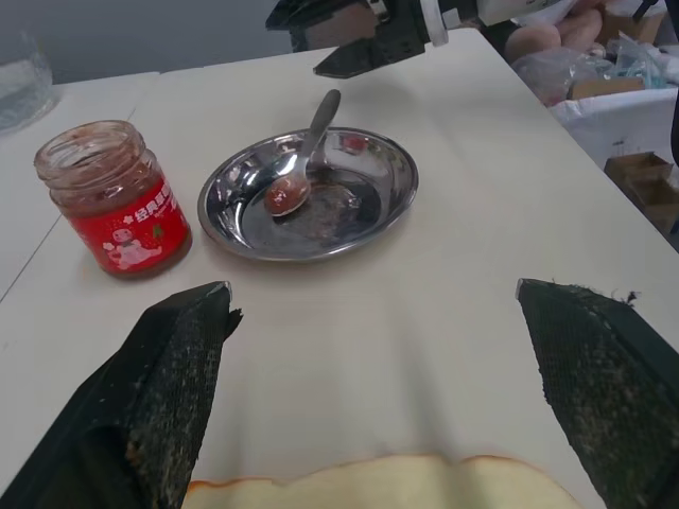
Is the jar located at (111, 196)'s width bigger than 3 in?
No.
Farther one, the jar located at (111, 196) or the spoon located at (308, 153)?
spoon
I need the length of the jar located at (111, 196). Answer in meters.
0.090
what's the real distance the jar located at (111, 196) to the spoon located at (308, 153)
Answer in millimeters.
142
